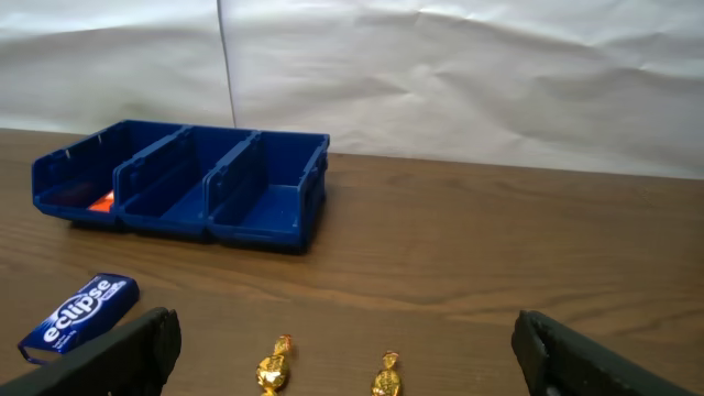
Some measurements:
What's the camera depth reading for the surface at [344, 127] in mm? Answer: Roughly 594 mm.
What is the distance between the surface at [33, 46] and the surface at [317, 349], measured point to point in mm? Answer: Roughly 702 mm.
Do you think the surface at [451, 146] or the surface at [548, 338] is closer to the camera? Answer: The surface at [548, 338].
